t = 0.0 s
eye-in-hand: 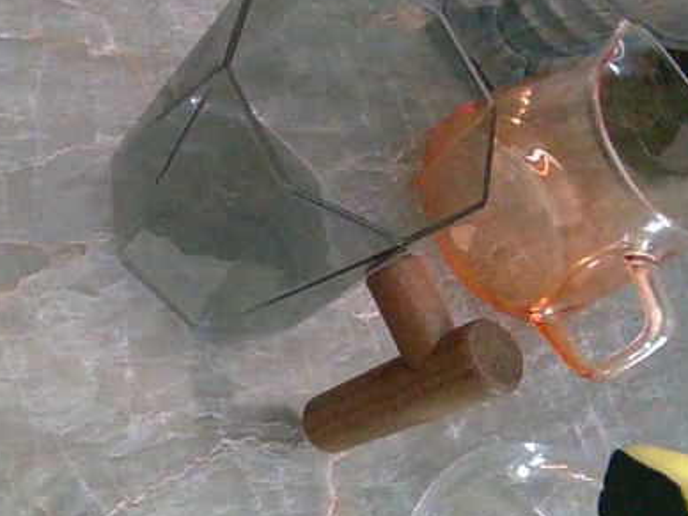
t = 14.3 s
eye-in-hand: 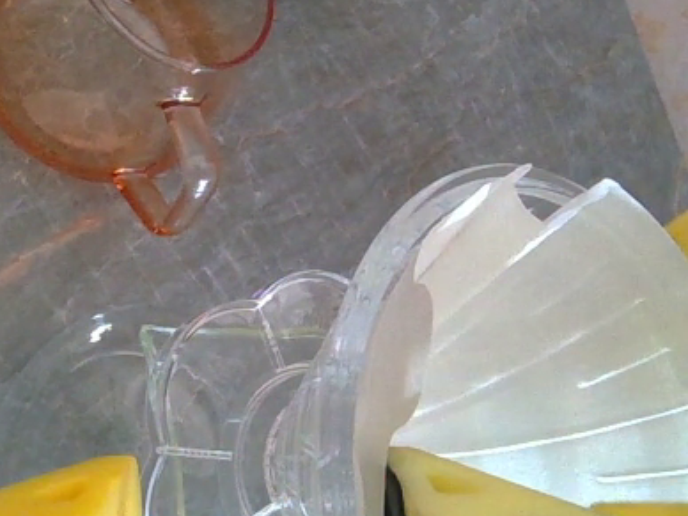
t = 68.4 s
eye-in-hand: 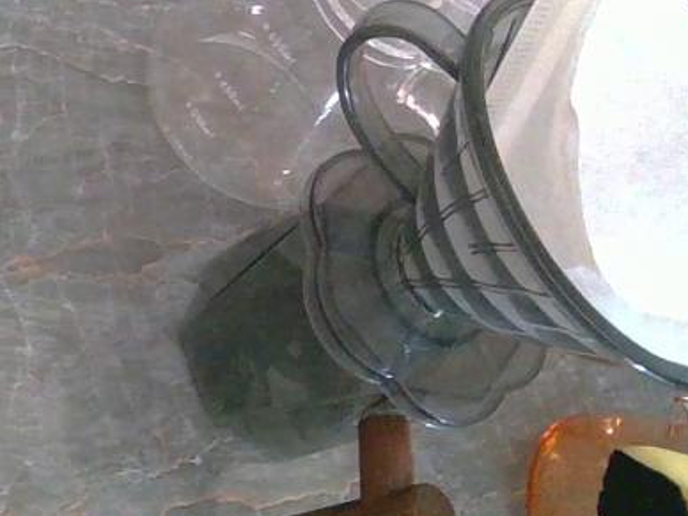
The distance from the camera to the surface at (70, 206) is 0.268 metres.
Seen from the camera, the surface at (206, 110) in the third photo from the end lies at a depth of 0.164 metres.
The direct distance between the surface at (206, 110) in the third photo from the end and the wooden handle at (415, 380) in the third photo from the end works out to 0.088 metres.
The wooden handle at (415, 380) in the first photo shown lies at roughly 0.188 metres from the camera.
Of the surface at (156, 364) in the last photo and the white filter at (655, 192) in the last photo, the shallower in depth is the white filter at (655, 192) in the last photo.
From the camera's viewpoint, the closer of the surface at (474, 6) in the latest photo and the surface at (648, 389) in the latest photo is the surface at (474, 6) in the latest photo.
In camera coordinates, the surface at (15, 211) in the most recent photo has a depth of 0.254 metres.
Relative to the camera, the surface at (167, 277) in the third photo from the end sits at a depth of 0.222 metres.
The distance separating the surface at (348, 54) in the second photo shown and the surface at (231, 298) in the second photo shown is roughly 0.166 metres.
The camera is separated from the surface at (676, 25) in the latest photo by 0.180 metres.
